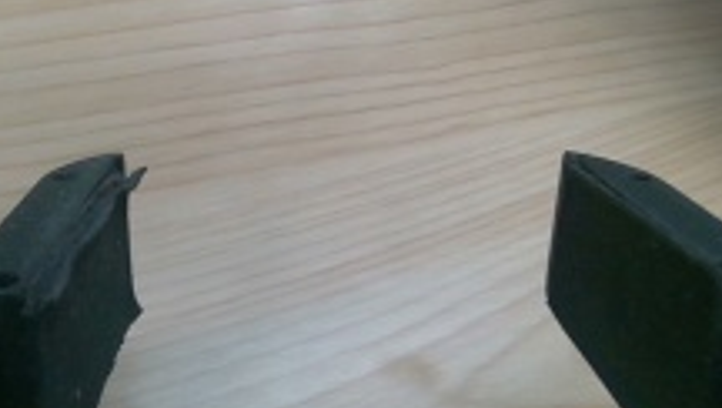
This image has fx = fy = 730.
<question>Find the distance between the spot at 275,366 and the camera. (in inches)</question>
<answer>5.4 inches</answer>
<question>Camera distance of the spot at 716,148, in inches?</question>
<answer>7.9 inches</answer>
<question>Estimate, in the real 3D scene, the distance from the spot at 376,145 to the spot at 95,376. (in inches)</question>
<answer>3.9 inches</answer>
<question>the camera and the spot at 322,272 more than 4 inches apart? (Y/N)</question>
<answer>Y</answer>
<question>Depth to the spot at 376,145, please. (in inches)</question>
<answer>6.7 inches</answer>
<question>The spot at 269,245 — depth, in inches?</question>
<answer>5.8 inches</answer>
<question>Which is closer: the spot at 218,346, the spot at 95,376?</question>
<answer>The spot at 95,376</answer>
